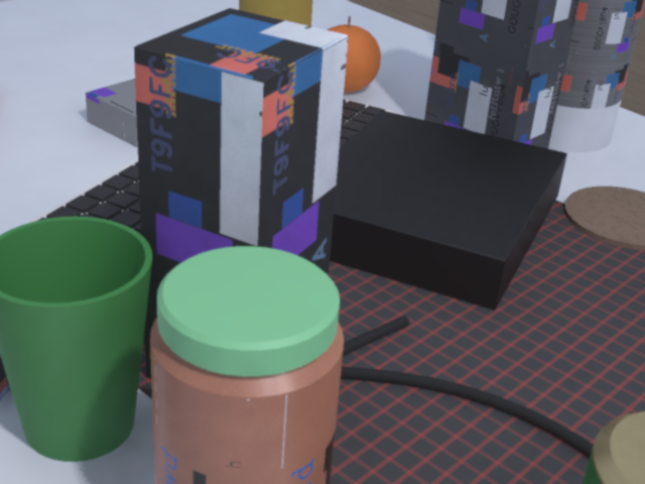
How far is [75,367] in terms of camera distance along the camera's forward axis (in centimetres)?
40.8

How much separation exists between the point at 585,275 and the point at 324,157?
24.8 centimetres

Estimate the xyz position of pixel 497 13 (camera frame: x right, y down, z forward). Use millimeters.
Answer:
(134, -175, 719)

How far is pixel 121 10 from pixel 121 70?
0.193 meters

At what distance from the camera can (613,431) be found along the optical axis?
0.934 ft

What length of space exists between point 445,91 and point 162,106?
412 millimetres

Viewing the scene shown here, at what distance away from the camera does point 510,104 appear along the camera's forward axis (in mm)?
737

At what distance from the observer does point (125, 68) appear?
0.904m

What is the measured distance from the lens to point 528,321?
57.0 centimetres

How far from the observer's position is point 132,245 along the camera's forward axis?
0.442 m

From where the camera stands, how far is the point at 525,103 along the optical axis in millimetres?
737

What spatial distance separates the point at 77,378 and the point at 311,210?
0.138m

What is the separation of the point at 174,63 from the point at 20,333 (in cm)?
13.4

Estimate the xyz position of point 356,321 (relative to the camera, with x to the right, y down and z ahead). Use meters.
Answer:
(0.020, 0.047, 0.557)

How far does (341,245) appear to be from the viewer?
0.604 meters

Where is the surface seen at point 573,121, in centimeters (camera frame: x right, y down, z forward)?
(21.0, -10.1, 78.4)

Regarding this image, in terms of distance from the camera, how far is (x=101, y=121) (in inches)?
30.39

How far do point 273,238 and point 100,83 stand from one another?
1.625ft
